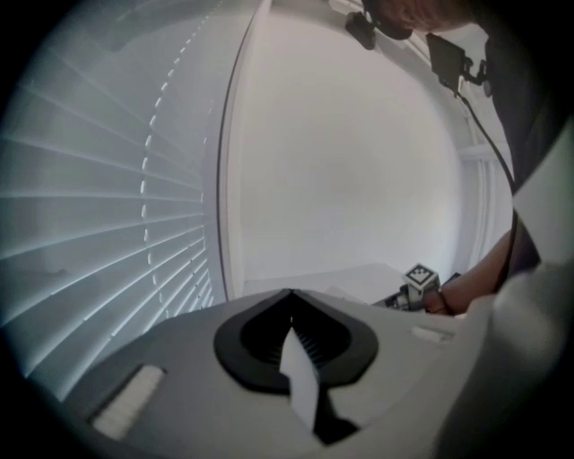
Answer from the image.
<question>Would you say the spot at pixel <349, 226> lies more than 49 in from where the camera is?</question>
<answer>No</answer>
<question>Need to know how much deeper the spot at pixel <394, 246> is than the spot at pixel <278, 141>. Answer in inches.</question>
<answer>~8.6 in</answer>
<question>Could you estimate how far the spot at pixel <197, 164> is from the camera? Answer in inches.</question>
<answer>~9.0 in</answer>
<question>What's the length of the vector from the spot at pixel <349, 226> to the spot at pixel <197, 164>? Answer in inches.</question>
<answer>~24.6 in</answer>
